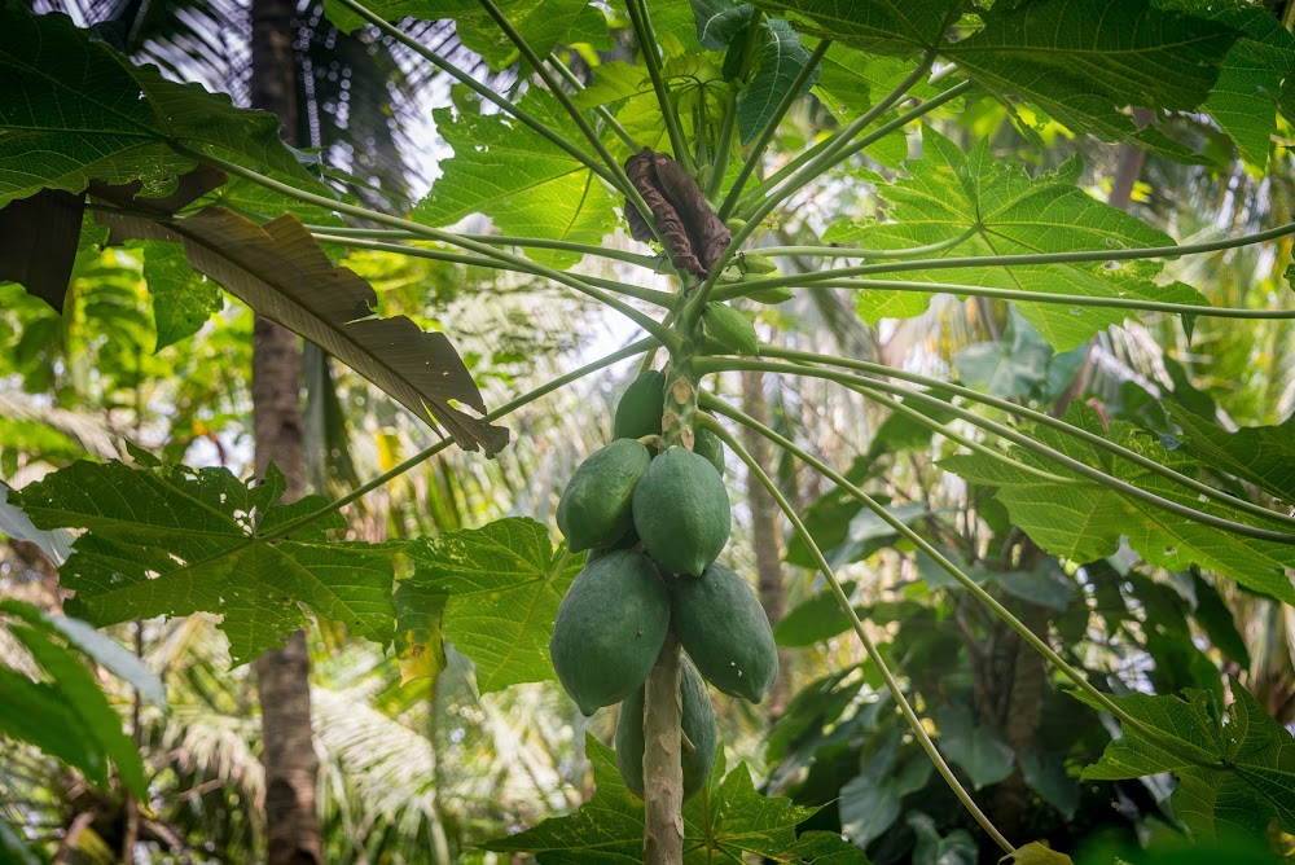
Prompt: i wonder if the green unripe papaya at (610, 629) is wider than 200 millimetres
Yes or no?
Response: no

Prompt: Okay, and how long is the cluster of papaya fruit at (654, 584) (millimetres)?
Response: 448 millimetres

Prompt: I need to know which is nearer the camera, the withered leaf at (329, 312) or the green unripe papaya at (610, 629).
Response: the green unripe papaya

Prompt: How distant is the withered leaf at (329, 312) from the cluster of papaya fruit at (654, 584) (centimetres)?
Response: 56.5 centimetres

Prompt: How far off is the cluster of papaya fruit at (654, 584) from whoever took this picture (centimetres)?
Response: 176.0 centimetres

